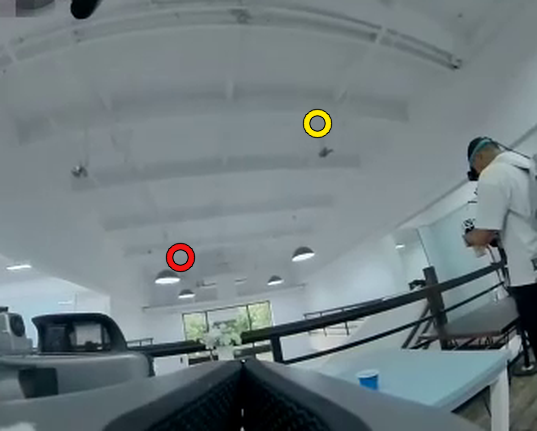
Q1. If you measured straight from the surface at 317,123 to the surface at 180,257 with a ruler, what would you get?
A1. Roughly 17.9 feet in a straight line.

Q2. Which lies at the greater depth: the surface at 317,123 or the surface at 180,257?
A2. The surface at 180,257, I'd say.

